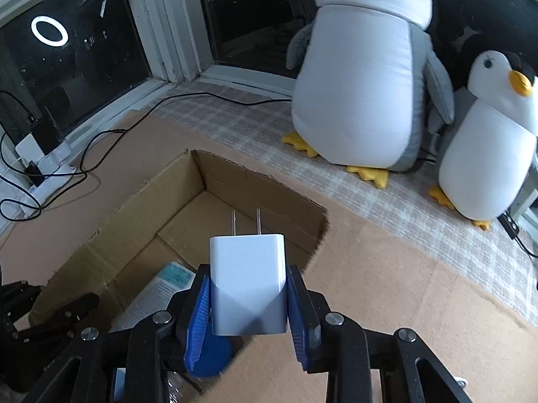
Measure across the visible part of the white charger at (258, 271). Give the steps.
Real span ≈ 3.3 cm
Endpoints: (210, 273), (285, 271)
Span in the image = sqrt((285 - 210)^2 + (273 - 271)^2) = 75 px
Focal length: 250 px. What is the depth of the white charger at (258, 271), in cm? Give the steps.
Distance = focal length * real span / span in the image = 250 * 3.3 / 75 = 11.0 cm
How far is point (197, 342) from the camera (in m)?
0.075
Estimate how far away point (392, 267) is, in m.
0.208
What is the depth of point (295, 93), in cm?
28.2
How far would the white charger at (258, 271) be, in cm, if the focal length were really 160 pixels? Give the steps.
Distance = focal length * real span / span in the image = 160 * 3.3 / 75 = 7.0 cm
